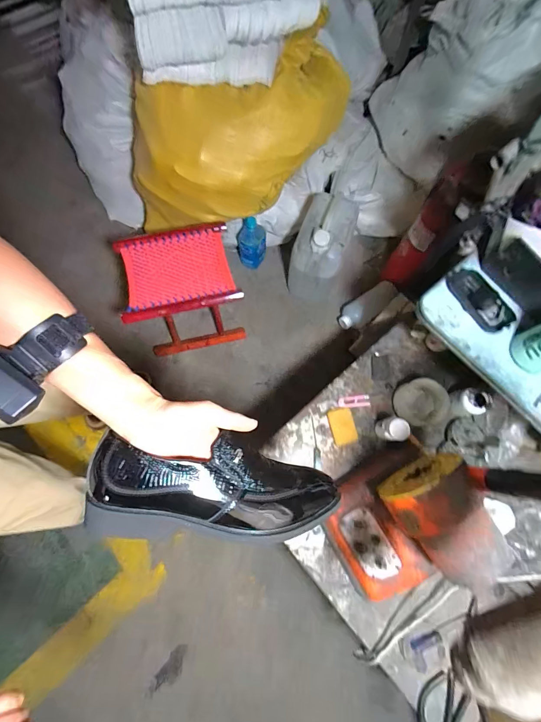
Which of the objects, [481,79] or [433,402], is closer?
[433,402]

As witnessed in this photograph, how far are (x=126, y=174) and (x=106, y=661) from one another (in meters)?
1.457

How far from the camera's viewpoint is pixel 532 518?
59.0 cm

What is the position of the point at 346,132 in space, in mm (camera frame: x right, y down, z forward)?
(258, -784, 1091)

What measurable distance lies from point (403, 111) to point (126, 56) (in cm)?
84.0

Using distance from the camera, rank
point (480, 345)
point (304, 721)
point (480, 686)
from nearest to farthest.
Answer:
point (480, 686), point (480, 345), point (304, 721)

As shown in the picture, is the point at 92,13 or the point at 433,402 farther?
the point at 92,13

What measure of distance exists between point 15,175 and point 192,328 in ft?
3.463

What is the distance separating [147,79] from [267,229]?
491mm

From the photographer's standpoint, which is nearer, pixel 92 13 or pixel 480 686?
pixel 480 686

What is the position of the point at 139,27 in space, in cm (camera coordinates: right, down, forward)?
(-26.6, -67.8, 63.6)

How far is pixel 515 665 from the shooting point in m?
0.237

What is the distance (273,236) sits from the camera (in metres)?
1.115

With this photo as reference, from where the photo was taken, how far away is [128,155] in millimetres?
1046

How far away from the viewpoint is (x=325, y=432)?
26.38 inches

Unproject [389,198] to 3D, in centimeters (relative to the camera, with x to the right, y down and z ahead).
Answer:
(40.0, -54.7, 107.7)

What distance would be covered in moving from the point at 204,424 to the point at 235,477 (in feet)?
0.199

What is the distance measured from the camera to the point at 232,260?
1170 millimetres

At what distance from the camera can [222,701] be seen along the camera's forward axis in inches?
32.59

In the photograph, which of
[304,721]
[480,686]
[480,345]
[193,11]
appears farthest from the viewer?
[304,721]

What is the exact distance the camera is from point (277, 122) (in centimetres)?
80.3

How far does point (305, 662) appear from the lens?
881 millimetres

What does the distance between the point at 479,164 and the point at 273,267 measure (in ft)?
2.310
